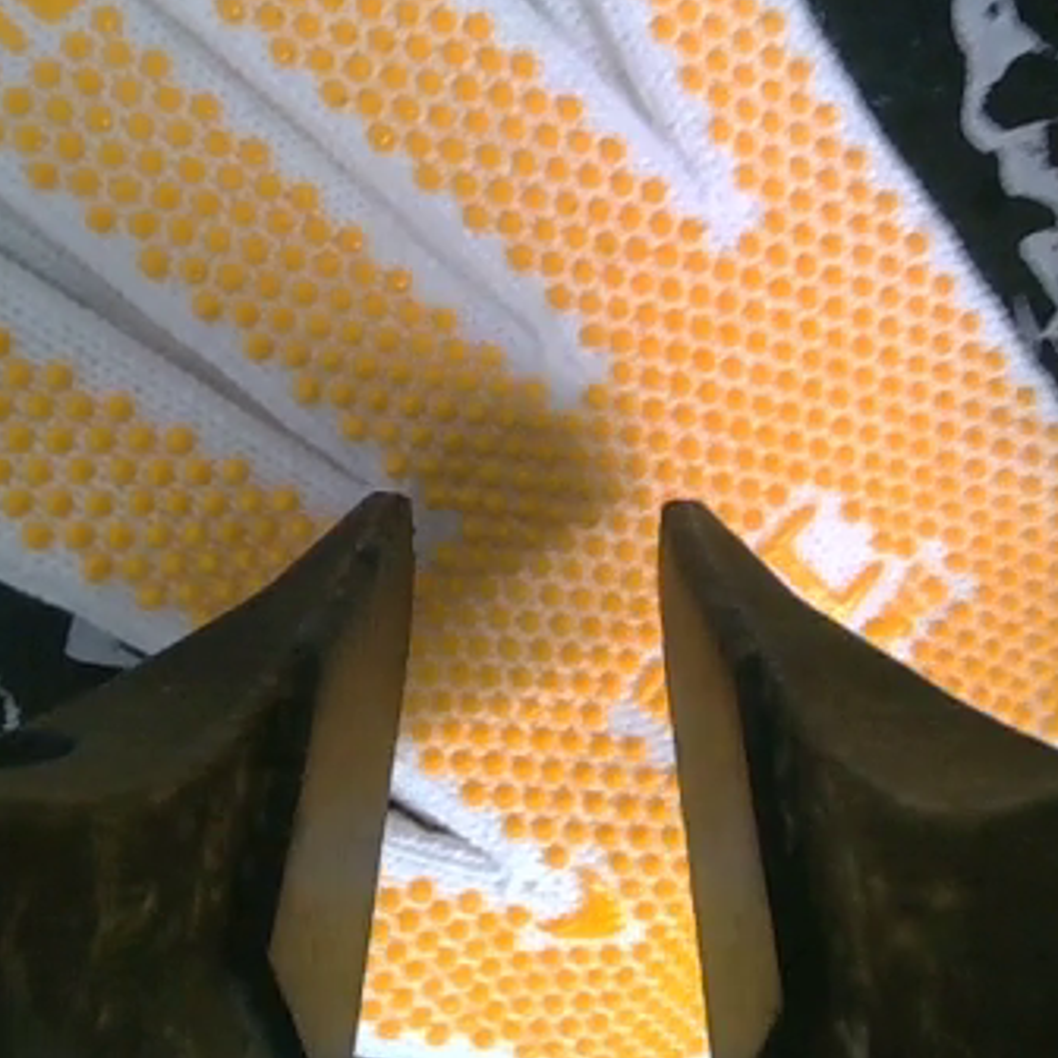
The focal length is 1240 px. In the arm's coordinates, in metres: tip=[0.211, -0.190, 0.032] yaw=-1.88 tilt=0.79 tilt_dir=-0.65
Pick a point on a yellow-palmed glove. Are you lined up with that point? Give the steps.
Yellow-palmed glove: pixel (552, 256)
Where the gripper would land, going straight down: (517, 512)
Gap right in the picture ≈ 0.004 m
Gap up in the picture ≈ 0.032 m
Picture right, in the arm's axes = (cos(yaw), sin(yaw)) = (cos(-1.88), sin(-1.88)) = (-0.304, -0.953)
Picture up, in the arm's axes = (-sin(yaw), cos(yaw)) = (0.953, -0.304)
Move = gap right × picture right + gap up × picture up = 0.004 × (-0.304, -0.953) + 0.032 × (0.953, -0.304) = (0.029, -0.014) m
New position = tip + move = (0.211, -0.190) + (0.029, -0.014) = (0.240, -0.204) m
Length of the move = √(0.029² + (-0.014)²) = 0.032 m
Lined up (within 0.02 m)? 0.032 ≥ 0.02, so no
